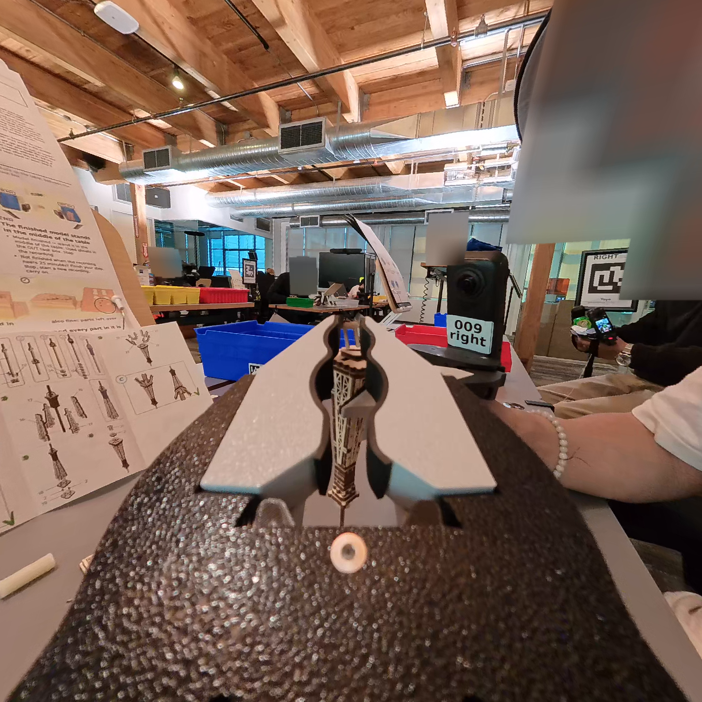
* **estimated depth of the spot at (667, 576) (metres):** 0.343
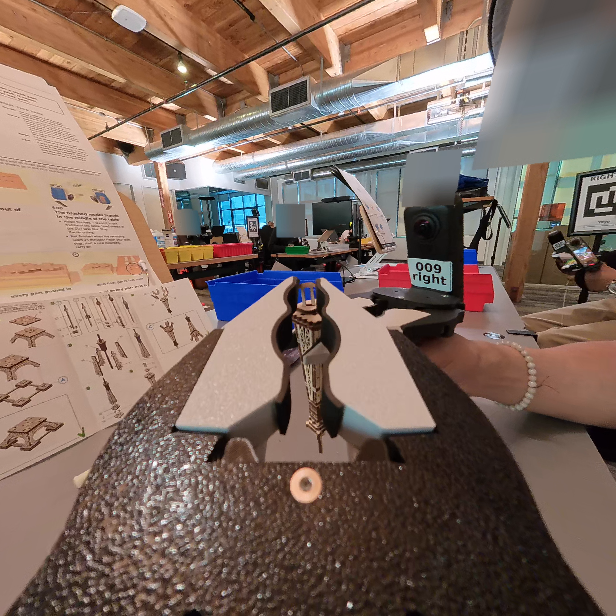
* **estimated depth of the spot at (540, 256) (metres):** 3.949
